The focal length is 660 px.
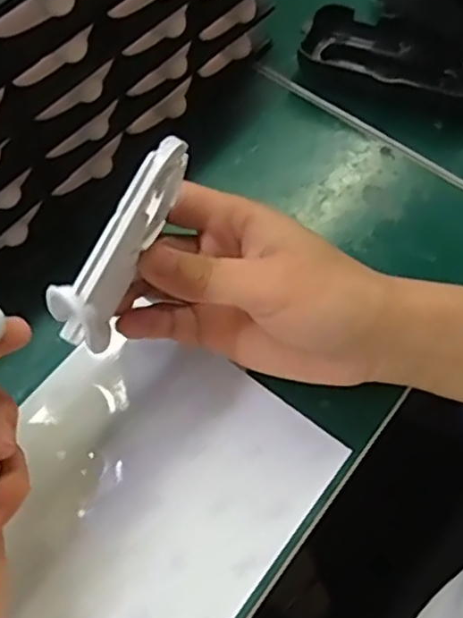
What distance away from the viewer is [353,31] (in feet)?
1.375

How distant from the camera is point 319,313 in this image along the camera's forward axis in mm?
269

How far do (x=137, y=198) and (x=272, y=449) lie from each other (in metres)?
0.143

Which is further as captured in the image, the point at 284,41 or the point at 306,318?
the point at 284,41

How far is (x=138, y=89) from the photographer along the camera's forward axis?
0.365 meters

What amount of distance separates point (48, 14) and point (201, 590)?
0.249m

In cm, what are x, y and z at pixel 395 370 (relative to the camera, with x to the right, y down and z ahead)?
(7.4, 2.8, 30.0)

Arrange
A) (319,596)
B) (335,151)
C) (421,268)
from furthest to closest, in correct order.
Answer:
(319,596), (335,151), (421,268)

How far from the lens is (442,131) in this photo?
0.403 m

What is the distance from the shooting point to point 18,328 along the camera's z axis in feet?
0.798

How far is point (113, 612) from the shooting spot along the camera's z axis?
278 mm

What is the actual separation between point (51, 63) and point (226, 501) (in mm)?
211

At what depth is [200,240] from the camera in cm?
29.2

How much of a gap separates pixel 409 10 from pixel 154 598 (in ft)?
1.182

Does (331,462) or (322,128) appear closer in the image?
(331,462)

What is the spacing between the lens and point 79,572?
11.14 inches

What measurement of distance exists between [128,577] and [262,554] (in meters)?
0.058

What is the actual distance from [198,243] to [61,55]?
105 millimetres

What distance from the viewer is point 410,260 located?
1.179 feet

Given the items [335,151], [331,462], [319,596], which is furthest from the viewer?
[319,596]

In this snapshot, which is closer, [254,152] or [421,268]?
[421,268]

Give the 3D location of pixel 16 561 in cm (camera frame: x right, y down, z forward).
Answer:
(-9.0, 10.5, 28.0)

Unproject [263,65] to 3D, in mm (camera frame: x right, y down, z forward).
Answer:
(21, -158, 426)
